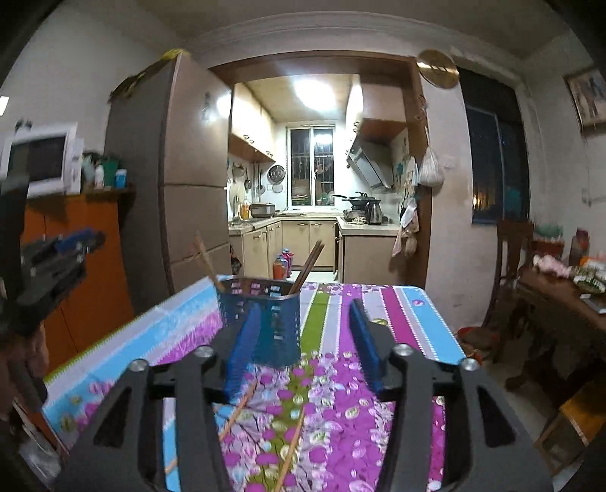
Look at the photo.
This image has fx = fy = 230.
Find the depth of the point at (477, 103). I need it in inches. 47.1
The point at (236, 155) or the point at (433, 78): which one is nearer the camera? point at (433, 78)
How far off is the point at (447, 144) from whoever took this picture, in inches? 49.1
Tell me the distance from the camera to the point at (261, 378). I need it in inches. 13.3
What's the range from the camera to the point at (294, 106), in inches? 108.1
Say how far the point at (447, 144) is from the point at (236, 155). I need it in inches. 98.1
The point at (443, 339) is how far from the camera, in inches? 16.1
